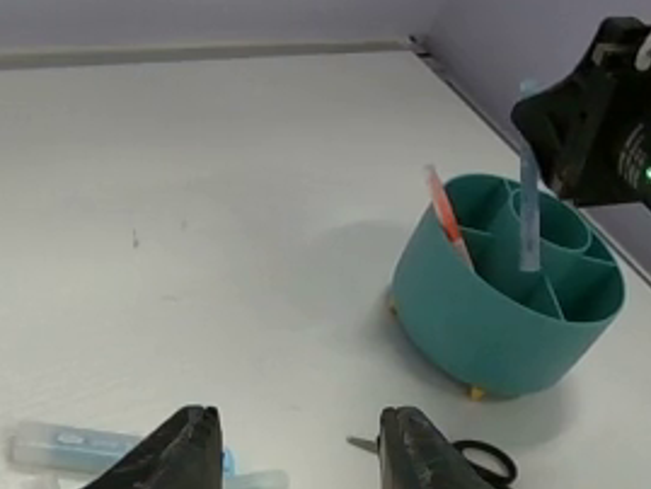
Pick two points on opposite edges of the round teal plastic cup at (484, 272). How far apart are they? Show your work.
Actual span ≈ 13.8 cm
Edge pixels: (420, 224), (586, 349)
Span in pixels = √((586 - 420)² + (349 - 224)²) = 208 px
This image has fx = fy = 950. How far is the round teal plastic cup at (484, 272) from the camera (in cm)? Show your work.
Distance = focal length × actual span / span in pixels = 950 × 13.8 / 208 = 63.0 cm
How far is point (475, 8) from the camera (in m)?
1.024
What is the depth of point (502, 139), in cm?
95.0
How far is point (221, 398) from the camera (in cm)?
57.1
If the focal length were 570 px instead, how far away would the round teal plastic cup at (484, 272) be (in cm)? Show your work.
Distance = focal length × actual span / span in pixels = 570 × 13.8 / 208 = 37.8 cm
